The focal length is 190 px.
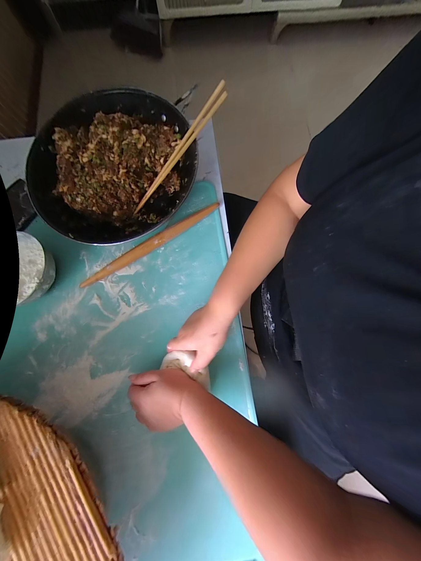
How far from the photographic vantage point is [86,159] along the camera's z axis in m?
0.362

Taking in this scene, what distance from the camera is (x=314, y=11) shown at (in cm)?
122.2

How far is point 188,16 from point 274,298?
2105 mm

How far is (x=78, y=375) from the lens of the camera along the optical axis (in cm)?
34.4

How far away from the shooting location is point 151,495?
12.17 inches

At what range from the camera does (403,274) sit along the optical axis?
129mm

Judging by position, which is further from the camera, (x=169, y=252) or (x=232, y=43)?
(x=232, y=43)

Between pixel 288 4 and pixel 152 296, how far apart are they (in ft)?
6.666

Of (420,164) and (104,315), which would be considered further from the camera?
(104,315)

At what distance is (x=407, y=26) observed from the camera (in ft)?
4.133

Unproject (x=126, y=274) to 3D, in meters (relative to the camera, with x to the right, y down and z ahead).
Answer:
(-0.175, -0.012, 0.391)

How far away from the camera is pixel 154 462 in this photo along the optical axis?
32.0cm

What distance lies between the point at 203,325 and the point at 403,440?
20.7 centimetres

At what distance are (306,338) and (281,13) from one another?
2068mm

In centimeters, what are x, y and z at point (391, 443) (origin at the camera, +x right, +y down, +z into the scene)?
(11.3, 10.1, 11.7)

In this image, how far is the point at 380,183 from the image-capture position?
0.146 meters

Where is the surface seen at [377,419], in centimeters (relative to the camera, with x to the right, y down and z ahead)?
(10.9, 9.1, 12.2)

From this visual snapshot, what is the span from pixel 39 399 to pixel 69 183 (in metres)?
0.400

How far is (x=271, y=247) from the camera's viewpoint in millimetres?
282

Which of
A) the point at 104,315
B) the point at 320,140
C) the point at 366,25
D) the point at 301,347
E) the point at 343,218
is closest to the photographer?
the point at 343,218

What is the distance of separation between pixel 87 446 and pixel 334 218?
1.614 ft

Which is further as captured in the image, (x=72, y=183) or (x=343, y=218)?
(x=72, y=183)

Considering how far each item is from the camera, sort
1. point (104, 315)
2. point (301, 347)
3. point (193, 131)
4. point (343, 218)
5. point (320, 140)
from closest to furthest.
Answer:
point (343, 218)
point (301, 347)
point (320, 140)
point (193, 131)
point (104, 315)
